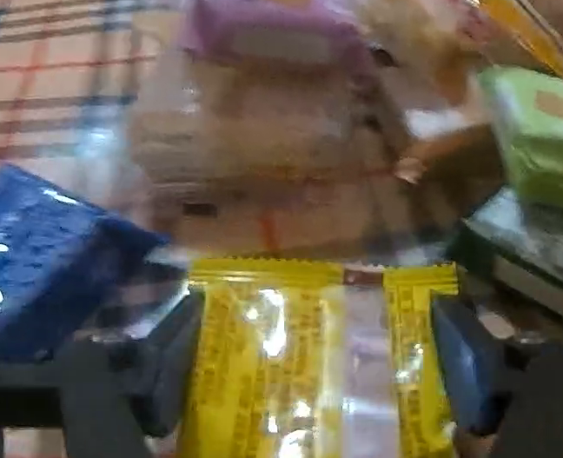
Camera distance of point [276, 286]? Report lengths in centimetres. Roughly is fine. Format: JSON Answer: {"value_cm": 14}
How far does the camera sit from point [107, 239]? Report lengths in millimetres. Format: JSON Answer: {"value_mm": 174}
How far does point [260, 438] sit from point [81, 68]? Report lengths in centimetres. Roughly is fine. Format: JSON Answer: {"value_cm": 21}
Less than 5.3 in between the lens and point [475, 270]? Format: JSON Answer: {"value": false}
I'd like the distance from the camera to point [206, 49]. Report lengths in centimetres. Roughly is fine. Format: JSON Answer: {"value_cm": 18}
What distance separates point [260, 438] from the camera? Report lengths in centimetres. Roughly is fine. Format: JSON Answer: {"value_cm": 12}
